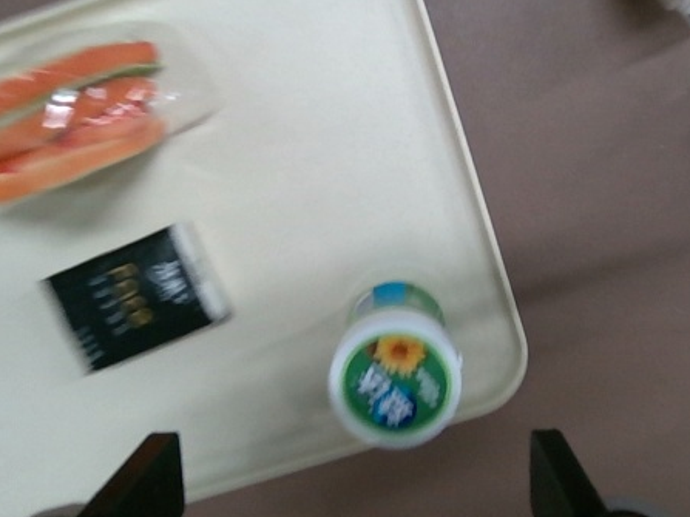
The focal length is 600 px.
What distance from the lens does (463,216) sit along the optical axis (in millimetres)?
311

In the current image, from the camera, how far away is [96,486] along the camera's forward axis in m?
0.36

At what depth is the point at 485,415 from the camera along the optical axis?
0.33 meters

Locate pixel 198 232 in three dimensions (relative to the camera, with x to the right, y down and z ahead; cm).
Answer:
(-7.8, -1.4, 32.6)

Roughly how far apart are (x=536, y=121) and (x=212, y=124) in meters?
0.17

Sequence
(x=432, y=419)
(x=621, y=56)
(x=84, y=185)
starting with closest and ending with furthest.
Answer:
(x=432, y=419), (x=621, y=56), (x=84, y=185)

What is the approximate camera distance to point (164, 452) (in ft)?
0.44

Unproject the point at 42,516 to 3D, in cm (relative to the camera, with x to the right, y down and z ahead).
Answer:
(-17.4, 14.9, 36.5)

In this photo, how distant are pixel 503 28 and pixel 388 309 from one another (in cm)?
15.7

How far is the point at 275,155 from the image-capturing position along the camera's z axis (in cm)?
31.5

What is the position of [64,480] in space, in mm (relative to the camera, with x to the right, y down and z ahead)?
(-160, 127, 360)

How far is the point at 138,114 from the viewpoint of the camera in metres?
0.30

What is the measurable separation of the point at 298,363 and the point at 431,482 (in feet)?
0.34

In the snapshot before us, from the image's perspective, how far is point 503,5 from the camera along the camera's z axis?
0.958 ft

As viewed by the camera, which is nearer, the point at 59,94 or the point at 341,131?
the point at 59,94

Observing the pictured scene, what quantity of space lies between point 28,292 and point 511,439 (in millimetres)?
279

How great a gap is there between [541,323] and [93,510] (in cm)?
25.7

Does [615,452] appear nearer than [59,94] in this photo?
No

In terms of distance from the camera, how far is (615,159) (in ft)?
0.99

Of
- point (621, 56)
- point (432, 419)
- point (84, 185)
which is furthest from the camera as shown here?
point (84, 185)

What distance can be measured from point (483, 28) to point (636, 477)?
0.27 m

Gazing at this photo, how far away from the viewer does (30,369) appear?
1.145ft
